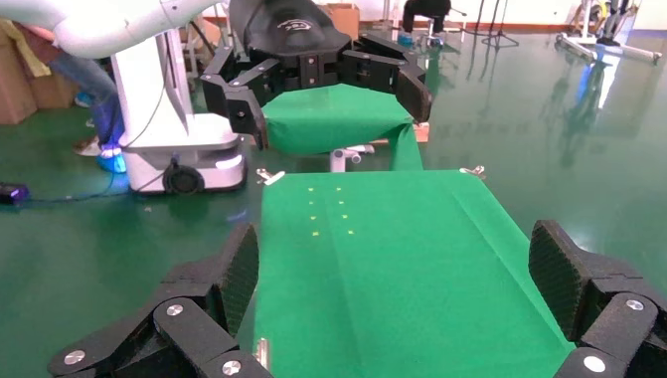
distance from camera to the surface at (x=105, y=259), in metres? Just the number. 1.74
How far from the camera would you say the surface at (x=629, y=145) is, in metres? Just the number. 2.55
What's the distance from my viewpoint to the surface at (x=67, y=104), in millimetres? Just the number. 3223
